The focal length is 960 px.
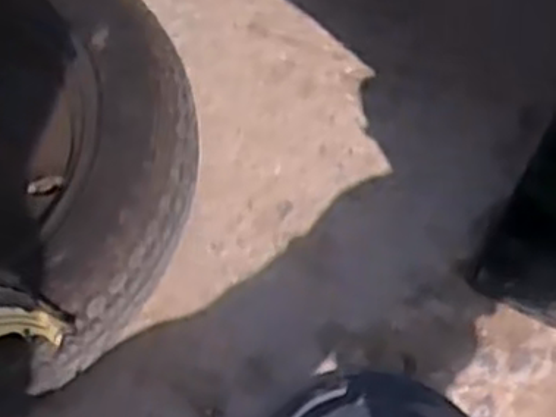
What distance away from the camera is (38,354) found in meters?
0.606

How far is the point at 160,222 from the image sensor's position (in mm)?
662

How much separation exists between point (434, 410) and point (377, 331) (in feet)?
0.246

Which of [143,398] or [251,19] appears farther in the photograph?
[251,19]

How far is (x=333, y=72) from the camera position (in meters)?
0.811

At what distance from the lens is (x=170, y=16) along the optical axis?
2.789 feet

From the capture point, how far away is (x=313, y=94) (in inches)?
31.53

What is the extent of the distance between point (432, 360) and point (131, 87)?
29.3cm

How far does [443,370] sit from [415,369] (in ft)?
0.065

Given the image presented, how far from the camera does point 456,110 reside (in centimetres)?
79.6

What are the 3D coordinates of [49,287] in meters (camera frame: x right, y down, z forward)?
(-0.150, 0.052, 0.622)

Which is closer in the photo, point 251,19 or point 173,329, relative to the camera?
point 173,329

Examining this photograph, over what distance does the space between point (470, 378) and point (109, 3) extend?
15.57 inches

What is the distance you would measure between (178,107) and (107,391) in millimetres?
210

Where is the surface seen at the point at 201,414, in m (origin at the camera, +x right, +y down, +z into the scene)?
(-0.053, 0.143, 0.662)

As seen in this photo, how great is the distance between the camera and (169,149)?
678 mm

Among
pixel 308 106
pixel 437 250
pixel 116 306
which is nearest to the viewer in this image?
pixel 116 306

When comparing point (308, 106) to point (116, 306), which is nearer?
point (116, 306)

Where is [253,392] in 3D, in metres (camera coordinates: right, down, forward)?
(-0.018, 0.128, 0.669)

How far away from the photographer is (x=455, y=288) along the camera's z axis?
71.0 centimetres

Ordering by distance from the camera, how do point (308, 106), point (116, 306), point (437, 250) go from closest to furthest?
point (116, 306)
point (437, 250)
point (308, 106)

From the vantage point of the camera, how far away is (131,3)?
30.10 inches

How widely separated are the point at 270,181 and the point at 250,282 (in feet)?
0.295
